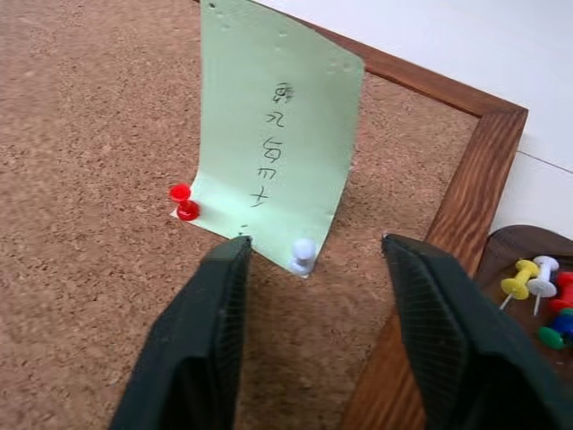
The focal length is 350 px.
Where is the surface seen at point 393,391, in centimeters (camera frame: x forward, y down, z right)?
(9.0, 4.5, 2.8)

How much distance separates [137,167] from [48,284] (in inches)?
1.90

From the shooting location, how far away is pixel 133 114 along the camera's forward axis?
14.3cm

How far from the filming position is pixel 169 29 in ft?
0.588

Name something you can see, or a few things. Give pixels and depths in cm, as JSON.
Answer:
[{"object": "red pin", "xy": [183, 202], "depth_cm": 10.9}, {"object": "note", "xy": [278, 152], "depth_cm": 11.2}, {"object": "white pin", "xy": [302, 253], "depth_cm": 10.2}, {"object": "tray", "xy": [508, 250], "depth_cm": 12.0}]

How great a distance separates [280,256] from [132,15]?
0.161 metres

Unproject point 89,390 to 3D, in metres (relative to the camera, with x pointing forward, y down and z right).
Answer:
(0.087, 0.044, -0.049)

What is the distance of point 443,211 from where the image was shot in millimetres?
124

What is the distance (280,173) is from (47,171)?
0.274ft

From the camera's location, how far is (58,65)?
156 millimetres

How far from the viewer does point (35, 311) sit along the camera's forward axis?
0.097 m

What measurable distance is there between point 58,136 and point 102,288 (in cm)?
6.9

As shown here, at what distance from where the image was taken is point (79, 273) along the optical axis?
0.104 meters

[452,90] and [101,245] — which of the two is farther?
[452,90]

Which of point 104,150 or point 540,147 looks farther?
point 540,147

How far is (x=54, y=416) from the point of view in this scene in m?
0.084

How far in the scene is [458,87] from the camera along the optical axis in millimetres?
167

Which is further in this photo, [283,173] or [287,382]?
[283,173]
